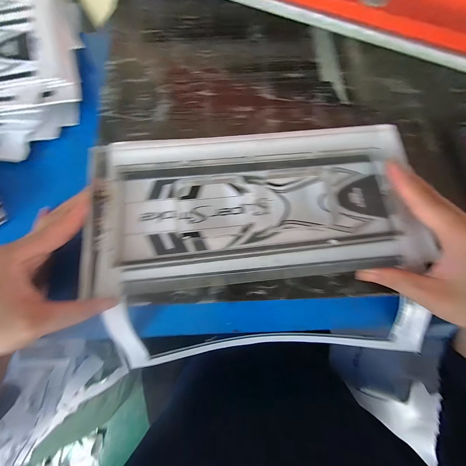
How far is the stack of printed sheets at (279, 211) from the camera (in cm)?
20.7
